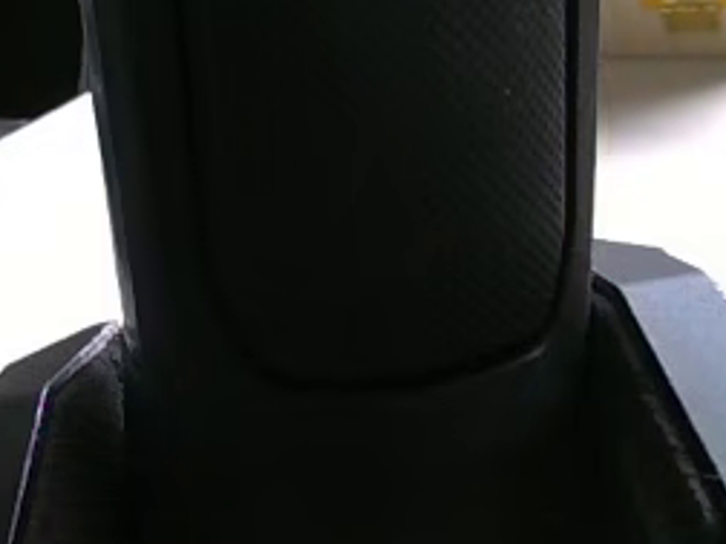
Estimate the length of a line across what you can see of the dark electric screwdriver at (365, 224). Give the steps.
Real size ≈ 3.0 cm
Edge pixels: (115, 226), (587, 224)
Size in pixels = √((587 − 115)² + (226 − 224)²) = 472 px
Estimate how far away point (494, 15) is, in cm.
6.5
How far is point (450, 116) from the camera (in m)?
0.066
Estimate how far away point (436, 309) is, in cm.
7.0
